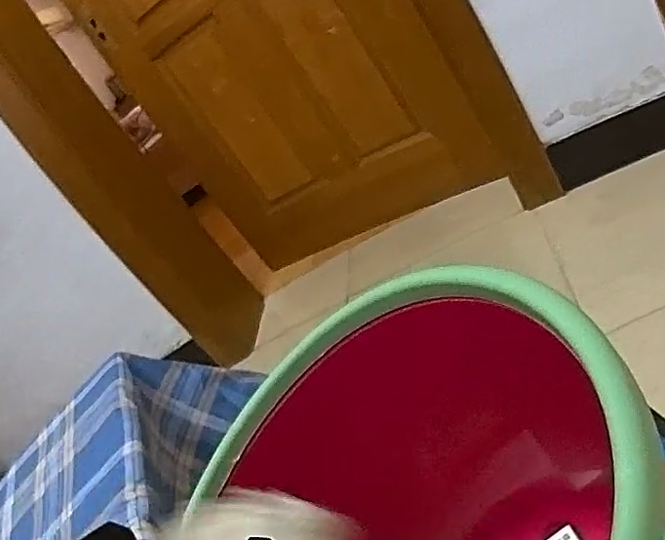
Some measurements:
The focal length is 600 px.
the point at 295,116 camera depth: 156 centimetres.
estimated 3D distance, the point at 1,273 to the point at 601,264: 147 centimetres.
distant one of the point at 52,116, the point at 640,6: The point at 52,116.
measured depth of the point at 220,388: 54 centimetres.
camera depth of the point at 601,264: 105 centimetres.
